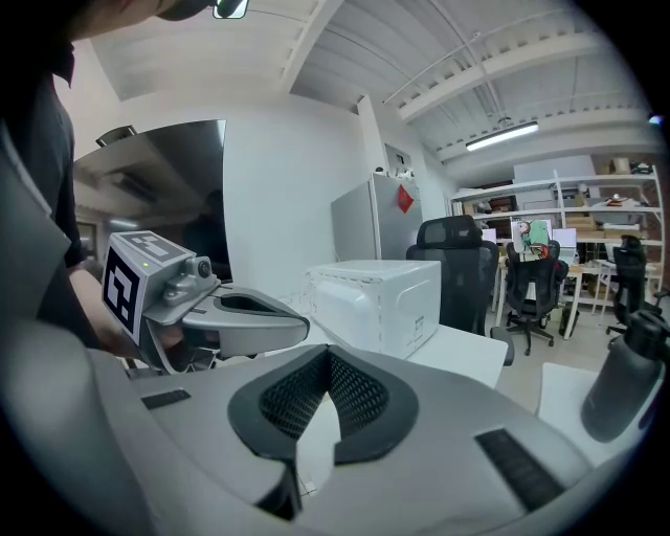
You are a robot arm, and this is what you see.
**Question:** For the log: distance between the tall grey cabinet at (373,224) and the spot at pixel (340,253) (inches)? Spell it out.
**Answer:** Eighteen inches.

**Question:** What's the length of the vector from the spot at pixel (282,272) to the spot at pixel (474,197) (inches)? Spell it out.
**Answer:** One hundred forty-one inches.

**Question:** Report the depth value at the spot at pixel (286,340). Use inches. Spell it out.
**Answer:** Five inches.

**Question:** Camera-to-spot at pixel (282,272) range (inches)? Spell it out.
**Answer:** Forty-seven inches.

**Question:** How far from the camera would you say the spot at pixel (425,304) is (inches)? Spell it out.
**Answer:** Sixteen inches.

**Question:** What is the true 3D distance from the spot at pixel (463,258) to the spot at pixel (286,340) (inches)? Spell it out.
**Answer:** Thirty-six inches.

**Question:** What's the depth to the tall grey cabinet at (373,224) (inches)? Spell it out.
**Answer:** Thirty-seven inches.

